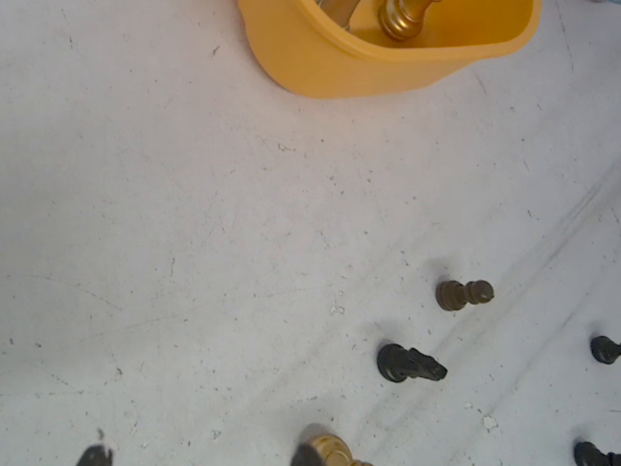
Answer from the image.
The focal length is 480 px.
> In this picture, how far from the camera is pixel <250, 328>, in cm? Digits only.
23.1
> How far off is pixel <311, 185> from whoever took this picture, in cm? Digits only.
26.6
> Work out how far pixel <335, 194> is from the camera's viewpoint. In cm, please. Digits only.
27.3
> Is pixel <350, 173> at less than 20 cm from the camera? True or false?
false
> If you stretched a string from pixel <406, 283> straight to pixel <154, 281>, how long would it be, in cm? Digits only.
14.2
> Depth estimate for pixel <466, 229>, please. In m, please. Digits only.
0.319
